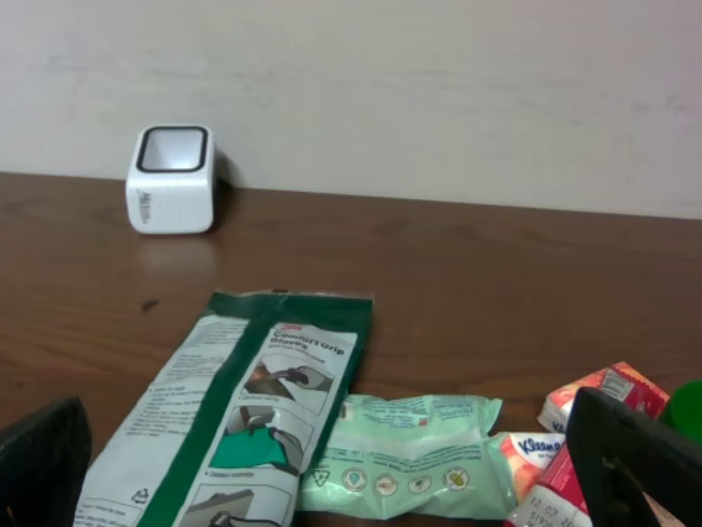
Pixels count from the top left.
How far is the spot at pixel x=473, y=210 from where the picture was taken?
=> The camera is 605 millimetres from the spot at pixel x=473, y=210.
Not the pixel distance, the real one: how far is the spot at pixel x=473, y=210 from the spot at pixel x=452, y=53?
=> Straight line: 186 millimetres.
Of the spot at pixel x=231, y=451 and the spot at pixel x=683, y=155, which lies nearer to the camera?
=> Should be the spot at pixel x=231, y=451.
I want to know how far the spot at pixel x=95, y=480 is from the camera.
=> Somewhere near 243 millimetres.
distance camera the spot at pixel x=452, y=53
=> It's about 531 millimetres away.
